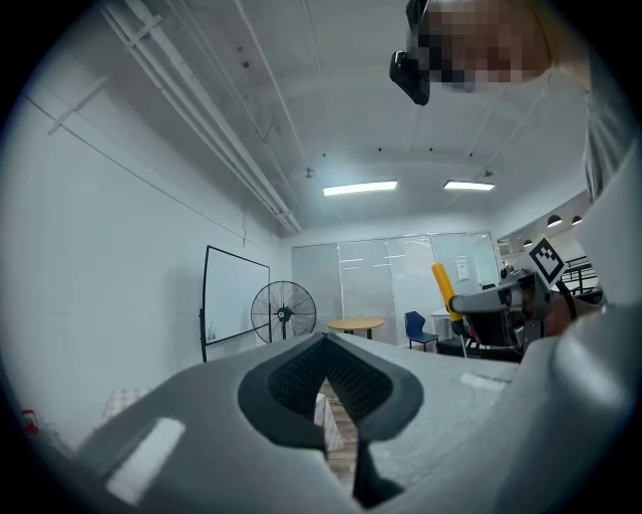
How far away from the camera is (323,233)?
9.923 feet

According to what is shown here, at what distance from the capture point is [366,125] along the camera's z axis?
5.642 feet

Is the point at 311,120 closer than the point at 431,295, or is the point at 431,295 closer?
the point at 311,120

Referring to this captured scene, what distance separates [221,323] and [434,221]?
3818 millimetres

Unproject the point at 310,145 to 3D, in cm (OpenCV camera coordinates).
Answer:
(-13.7, -179.6, 208.2)

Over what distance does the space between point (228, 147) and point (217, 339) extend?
5.944ft

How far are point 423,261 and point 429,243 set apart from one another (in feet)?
1.309

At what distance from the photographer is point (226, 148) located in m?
1.152

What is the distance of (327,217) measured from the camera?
307.8 centimetres

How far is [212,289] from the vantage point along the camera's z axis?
1142mm

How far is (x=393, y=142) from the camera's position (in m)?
1.917

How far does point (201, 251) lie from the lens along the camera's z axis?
131.3 centimetres

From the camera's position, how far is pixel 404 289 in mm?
2514

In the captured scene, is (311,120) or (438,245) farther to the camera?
(438,245)

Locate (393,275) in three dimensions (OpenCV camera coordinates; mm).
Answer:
(1369, 326, 2608)

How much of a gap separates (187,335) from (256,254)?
1.483 metres

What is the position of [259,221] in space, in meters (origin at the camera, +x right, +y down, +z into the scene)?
(-1.025, -0.628, 2.462)

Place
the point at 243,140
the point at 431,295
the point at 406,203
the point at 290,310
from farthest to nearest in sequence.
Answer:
the point at 406,203, the point at 431,295, the point at 243,140, the point at 290,310

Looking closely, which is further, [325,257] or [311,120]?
[325,257]

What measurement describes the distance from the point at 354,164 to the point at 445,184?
149.0cm

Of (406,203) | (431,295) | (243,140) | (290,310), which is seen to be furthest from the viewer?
(406,203)

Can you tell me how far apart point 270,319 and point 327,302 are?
137.7 cm

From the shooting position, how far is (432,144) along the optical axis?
178.5cm
